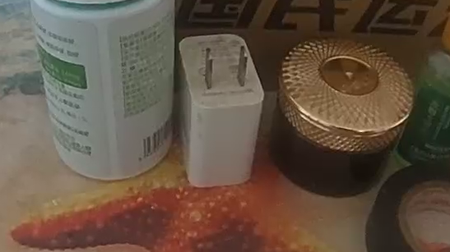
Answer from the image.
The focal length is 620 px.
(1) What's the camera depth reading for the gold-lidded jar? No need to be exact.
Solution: 22 cm
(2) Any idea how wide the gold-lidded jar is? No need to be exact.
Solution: 5 cm
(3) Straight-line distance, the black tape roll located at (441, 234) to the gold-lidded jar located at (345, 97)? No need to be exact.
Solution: 7 cm
